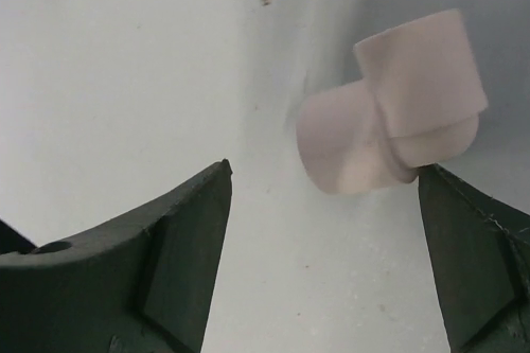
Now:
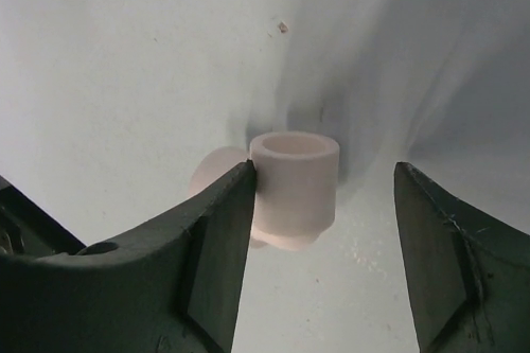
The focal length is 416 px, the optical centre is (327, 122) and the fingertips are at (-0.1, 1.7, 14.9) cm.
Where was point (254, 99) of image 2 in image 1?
[240, 77]
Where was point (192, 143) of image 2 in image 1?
[177, 133]
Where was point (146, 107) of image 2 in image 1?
[129, 99]
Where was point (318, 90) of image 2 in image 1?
[304, 61]
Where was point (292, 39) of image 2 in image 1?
[275, 11]
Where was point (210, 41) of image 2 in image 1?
[194, 22]
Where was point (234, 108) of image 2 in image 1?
[219, 90]
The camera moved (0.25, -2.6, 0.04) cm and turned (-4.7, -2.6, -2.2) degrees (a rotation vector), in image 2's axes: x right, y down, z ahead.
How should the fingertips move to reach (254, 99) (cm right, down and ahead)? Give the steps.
Match in image 1: (240, 77)
Lens distortion: small
With the camera's turn undone = (240, 77) rotated by (4.7, 2.6, 2.2) degrees = (261, 40)
Shift in y = 40 − 99 = -59 px
Pixels from centre = 40 − 122 = -82 px
Depth = (focal length × move down − pixels from centre × move ahead) / shift = (416 × (-2.6) − (-82) × 0.04) / (-59) = (-1081.6 − (-3.28)) / (-59) = -1078.32 / (-59) = 18.3 cm
Right of the camera = (x − centre x) × depth / focal length = (254 − 327) × 18.3 / 416 = -3.2 cm
Down from the camera = (y − centre y) × depth / focal length = (99 − 122) × 18.3 / 416 = -1.0 cm
Offset = (right, down, depth) − fingertips = (-3.2, -1.0, 18.3) − (-0.1, 1.7, 14.9) = (-3.1, -2.7, 3.4) cm
Is that point where the fingertips would close? no
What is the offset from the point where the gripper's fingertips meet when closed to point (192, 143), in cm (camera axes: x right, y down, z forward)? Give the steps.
Match in image 1: (177, 133)
Lens distortion: small
With the camera's turn undone = (177, 133) rotated by (4.7, 2.6, 2.2) degrees = (198, 94)
Shift in y = 94 − 143 = -49 px
Pixels from centre = 94 − 122 = -28 px
Depth = (focal length × move down − pixels from centre × move ahead) / shift = (416 × (-2.6) − (-28) × 0.04) / (-49) = (-1081.6 − (-1.12)) / (-49) = -1080.48 / (-49) = 22.1 cm
Right of the camera = (x − centre x) × depth / focal length = (192 − 327) × 22.1 / 416 = -7.2 cm
Down from the camera = (y − centre y) × depth / focal length = (143 − 122) × 22.1 / 416 = 1.1 cm
Offset = (right, down, depth) − fingertips = (-7.2, 1.1, 22.1) − (-0.1, 1.7, 14.9) = (-7.1, -0.6, 7.2) cm
Is that point where the fingertips would close? no
